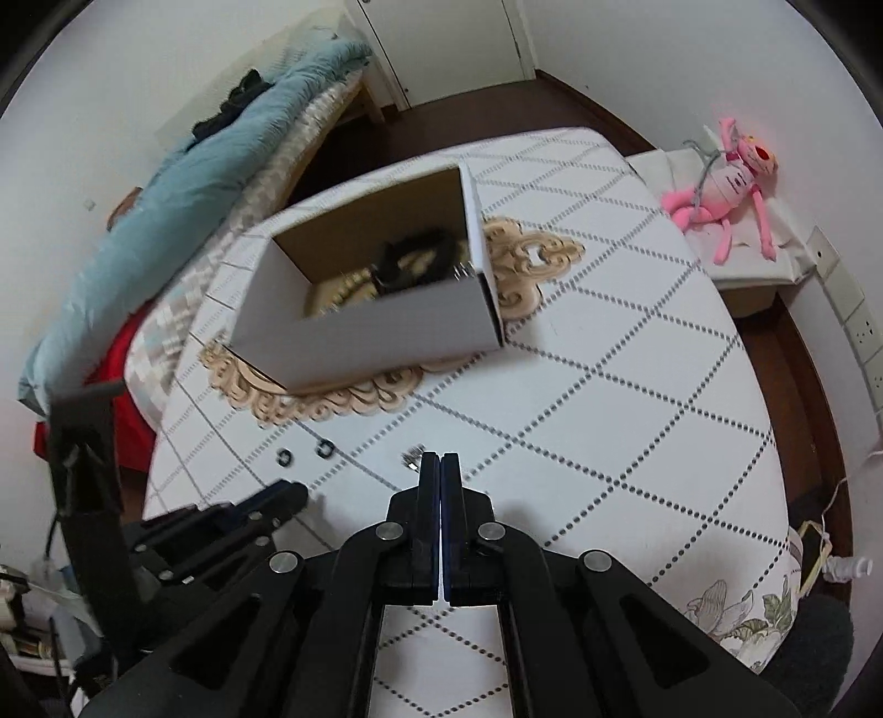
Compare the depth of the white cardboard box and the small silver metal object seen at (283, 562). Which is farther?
the white cardboard box
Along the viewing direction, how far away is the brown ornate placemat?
roughly 9.5 inches
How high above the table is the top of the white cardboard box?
roughly 2.7 inches
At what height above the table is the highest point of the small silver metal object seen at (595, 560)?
roughly 4.1 inches
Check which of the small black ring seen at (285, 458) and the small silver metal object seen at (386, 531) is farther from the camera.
the small black ring
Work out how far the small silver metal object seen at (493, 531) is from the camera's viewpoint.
roughly 3.1 inches
